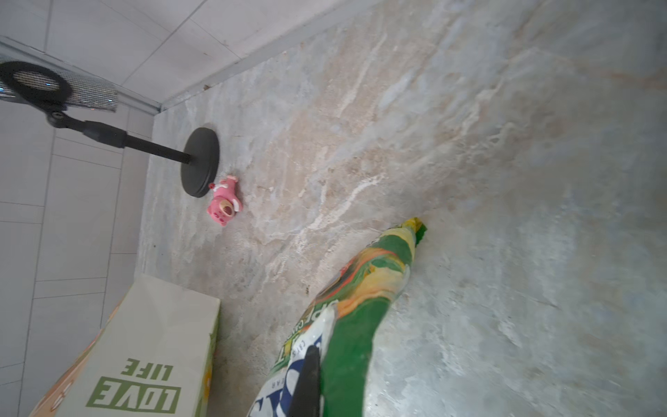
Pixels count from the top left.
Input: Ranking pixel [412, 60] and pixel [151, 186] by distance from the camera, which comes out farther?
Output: pixel [151, 186]
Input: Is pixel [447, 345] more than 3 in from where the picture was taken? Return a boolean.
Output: true
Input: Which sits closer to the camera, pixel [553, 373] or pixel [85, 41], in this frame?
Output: pixel [553, 373]
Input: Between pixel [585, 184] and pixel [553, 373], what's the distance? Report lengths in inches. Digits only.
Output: 3.9
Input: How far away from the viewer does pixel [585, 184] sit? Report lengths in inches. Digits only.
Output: 5.1
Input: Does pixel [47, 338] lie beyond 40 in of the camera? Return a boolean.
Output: false
